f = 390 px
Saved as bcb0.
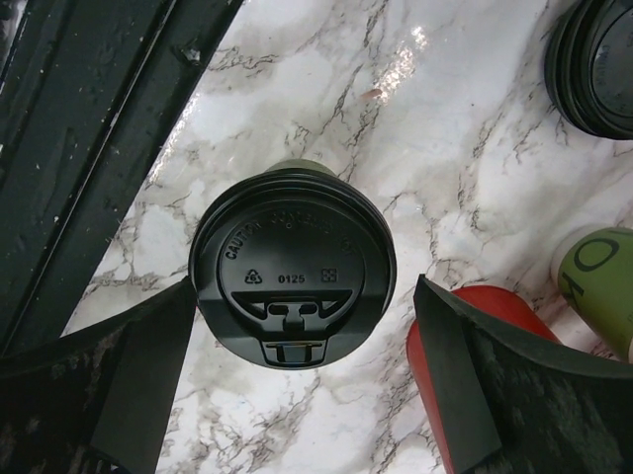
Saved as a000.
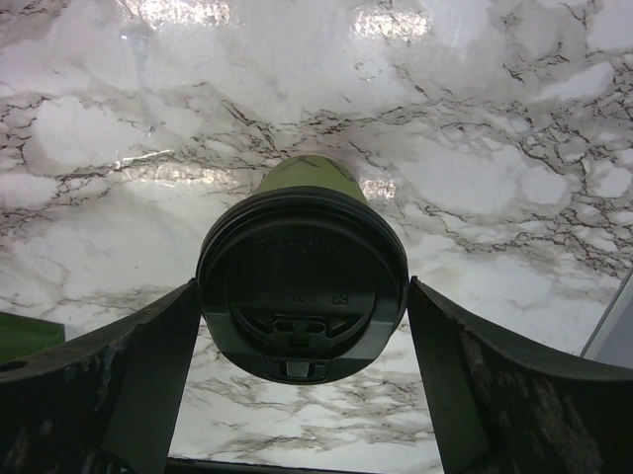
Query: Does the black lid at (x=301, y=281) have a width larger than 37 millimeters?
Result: yes
